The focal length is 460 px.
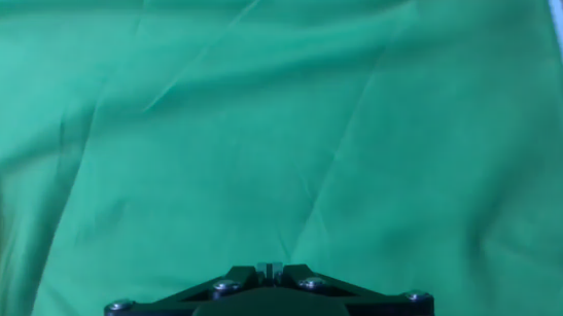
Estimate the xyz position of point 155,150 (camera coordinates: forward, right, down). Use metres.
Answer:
(0.329, -0.089, -0.005)

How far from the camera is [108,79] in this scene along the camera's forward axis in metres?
0.324

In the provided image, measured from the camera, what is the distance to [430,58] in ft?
0.989

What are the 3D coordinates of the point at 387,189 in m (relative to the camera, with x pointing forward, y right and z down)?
(0.309, 0.070, 0.021)

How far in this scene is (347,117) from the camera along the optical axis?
311mm

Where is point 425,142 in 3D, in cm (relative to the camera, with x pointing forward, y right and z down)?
(30.8, 9.5, -1.0)

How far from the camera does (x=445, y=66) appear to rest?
0.301 m

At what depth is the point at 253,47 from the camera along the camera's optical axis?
1.024 feet

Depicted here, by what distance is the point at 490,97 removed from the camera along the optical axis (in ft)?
0.985

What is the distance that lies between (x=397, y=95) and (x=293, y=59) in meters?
0.073

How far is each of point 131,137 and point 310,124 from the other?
0.127 metres

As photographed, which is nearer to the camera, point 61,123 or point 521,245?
point 521,245

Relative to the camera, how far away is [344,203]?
1.020ft

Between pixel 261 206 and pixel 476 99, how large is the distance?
0.157 metres

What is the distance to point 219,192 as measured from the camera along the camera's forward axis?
32.2 centimetres

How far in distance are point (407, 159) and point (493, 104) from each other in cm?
6.4

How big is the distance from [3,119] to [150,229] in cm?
13.3

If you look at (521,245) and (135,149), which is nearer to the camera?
(521,245)

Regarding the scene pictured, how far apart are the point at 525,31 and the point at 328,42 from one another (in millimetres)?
123

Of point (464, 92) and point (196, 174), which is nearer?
point (464, 92)

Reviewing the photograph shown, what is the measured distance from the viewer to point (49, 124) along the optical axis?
1.081 feet
